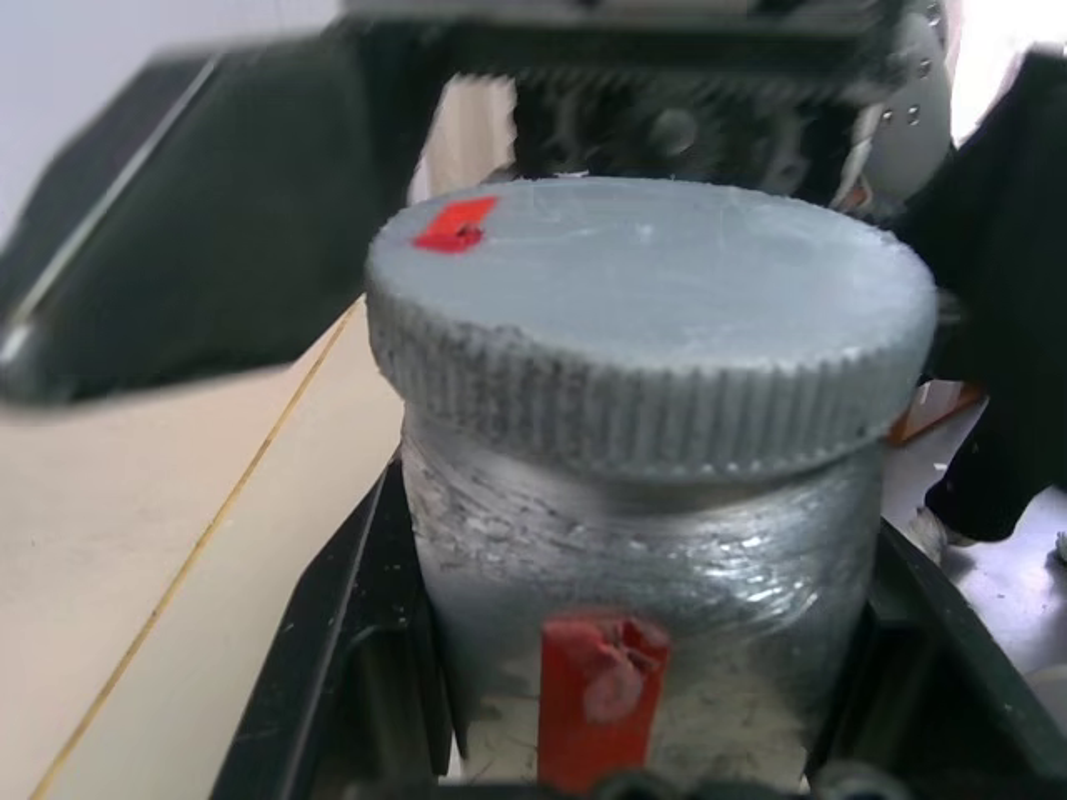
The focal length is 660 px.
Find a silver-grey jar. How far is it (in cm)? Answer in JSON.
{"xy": [712, 509], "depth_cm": 5.2}
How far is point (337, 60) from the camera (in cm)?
6.8
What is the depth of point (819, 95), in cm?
7.3
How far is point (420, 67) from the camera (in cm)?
8.2
